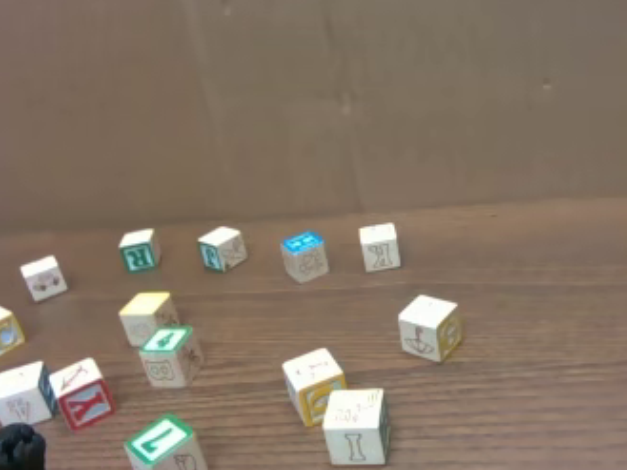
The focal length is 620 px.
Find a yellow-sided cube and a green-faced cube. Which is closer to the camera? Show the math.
Yellow-sided cube: pixel (313, 375), depth ~ 36.9 cm
Green-faced cube: pixel (170, 352), depth ~ 41.7 cm
Comparison: 36.9 < 41.7
Closer to the camera: yellow-sided cube
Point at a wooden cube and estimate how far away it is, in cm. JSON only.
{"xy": [166, 448], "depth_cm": 33.1}
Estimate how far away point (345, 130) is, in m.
0.628
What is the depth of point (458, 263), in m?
0.526
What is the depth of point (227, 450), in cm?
36.6
